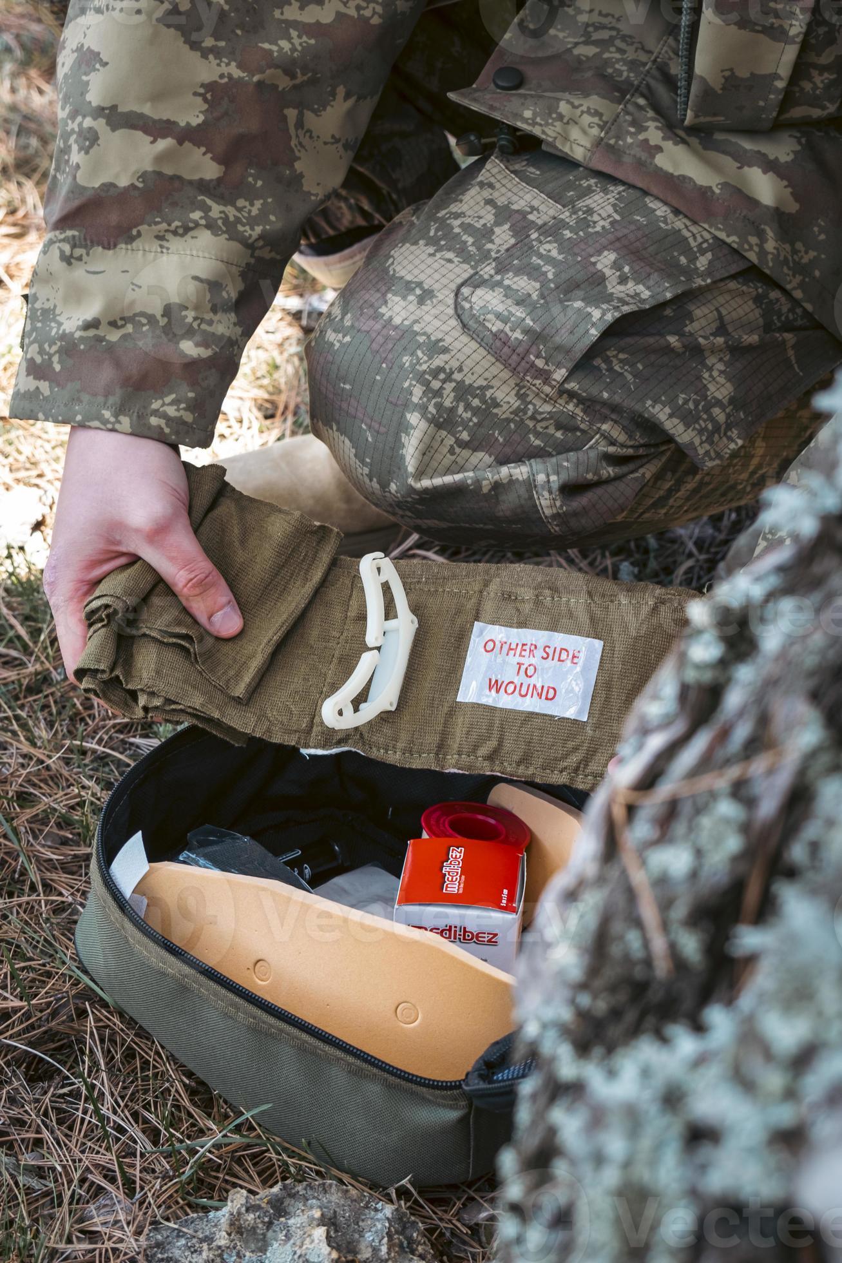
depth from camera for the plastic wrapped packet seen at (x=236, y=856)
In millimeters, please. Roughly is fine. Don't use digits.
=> seven hundred fifty-five millimetres
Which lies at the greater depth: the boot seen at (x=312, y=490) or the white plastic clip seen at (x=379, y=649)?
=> the boot
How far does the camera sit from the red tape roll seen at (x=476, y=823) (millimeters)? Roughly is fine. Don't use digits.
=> seven hundred sixty millimetres
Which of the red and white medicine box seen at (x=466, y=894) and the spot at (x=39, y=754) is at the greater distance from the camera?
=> the spot at (x=39, y=754)
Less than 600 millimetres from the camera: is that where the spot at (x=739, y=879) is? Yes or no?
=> yes
